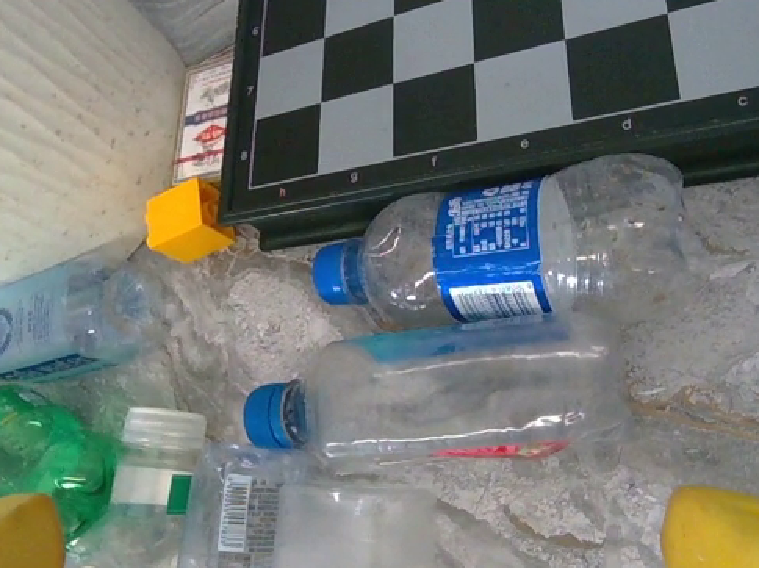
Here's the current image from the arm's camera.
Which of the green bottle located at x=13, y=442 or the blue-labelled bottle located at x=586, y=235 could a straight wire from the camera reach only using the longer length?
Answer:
the green bottle
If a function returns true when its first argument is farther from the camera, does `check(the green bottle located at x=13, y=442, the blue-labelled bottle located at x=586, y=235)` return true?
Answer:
yes
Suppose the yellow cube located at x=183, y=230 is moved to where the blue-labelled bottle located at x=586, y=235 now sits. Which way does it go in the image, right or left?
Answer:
right
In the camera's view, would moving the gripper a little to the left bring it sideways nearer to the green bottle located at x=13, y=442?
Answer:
yes
